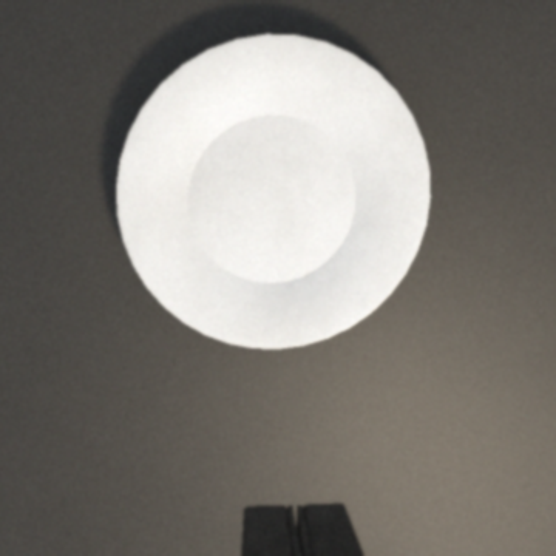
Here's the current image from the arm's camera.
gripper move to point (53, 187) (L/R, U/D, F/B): left 0.11 meters, then up 0.04 meters, then forward 0.20 meters
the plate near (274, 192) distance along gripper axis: 0.20 meters
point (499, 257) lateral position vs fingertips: right 0.14 meters
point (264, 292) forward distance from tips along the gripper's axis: 0.19 meters
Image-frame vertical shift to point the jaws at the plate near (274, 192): up
